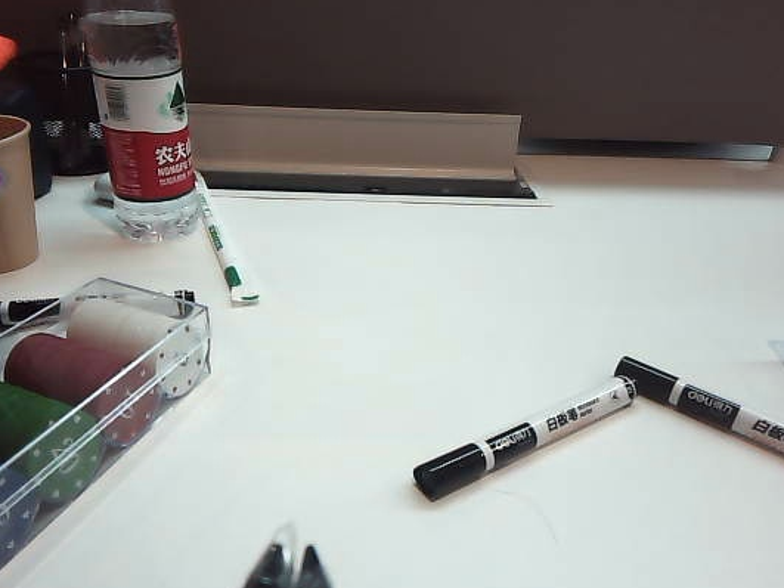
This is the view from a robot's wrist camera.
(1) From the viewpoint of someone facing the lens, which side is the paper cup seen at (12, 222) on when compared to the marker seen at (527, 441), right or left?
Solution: right
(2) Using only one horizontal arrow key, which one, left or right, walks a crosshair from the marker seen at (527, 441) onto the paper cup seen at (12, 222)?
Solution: left
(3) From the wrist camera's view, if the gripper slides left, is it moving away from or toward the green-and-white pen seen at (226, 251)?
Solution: toward
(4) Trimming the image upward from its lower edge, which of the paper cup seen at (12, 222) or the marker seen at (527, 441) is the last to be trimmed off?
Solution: the paper cup
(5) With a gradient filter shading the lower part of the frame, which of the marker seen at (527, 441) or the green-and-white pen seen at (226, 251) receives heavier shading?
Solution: the marker
